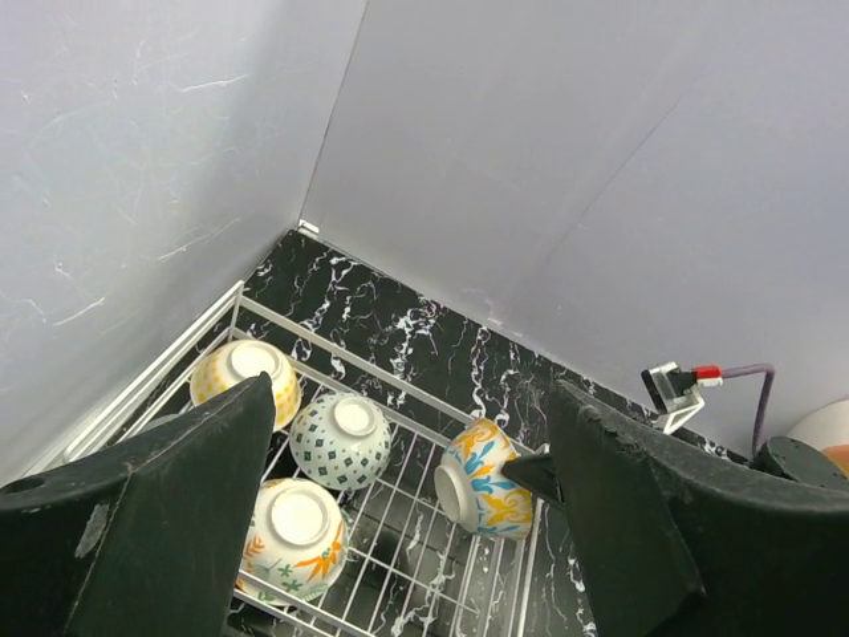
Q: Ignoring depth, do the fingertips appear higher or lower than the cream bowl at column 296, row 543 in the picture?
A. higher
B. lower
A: A
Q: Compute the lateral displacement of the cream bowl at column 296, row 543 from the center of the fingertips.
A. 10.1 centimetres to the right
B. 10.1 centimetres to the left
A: B
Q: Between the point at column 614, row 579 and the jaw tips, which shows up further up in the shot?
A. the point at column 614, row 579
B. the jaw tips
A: B
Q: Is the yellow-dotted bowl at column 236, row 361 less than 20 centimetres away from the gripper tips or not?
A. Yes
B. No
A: B
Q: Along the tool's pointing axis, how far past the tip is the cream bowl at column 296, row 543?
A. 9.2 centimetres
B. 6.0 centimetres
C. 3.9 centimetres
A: B
